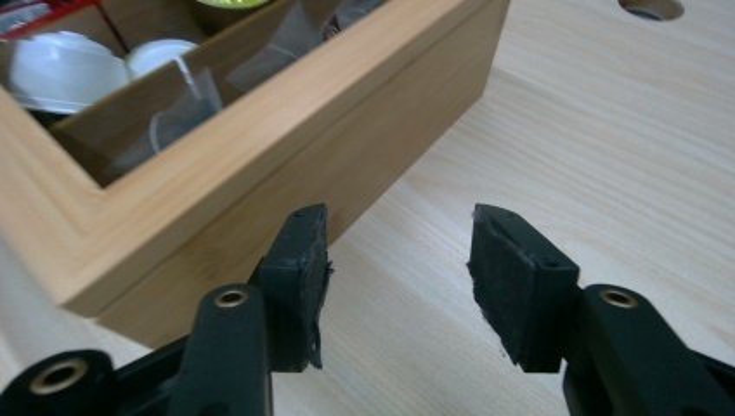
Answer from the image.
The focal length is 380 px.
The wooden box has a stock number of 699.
When you look at this photo, can you tell me which of the two, the point at <286, 130> or the surface at <583, 25>, is positioned farther away from the camera that took it? surface at <583, 25>
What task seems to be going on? Unclear; perhaps reaching near a wooden box
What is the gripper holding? Nothing; it's open and empty
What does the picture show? An open black gripper is above a pale wooden surface, beside a wooden box with compartments holding white and clear plastic-looking items.
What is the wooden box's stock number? The wooden box's stock number is 699.
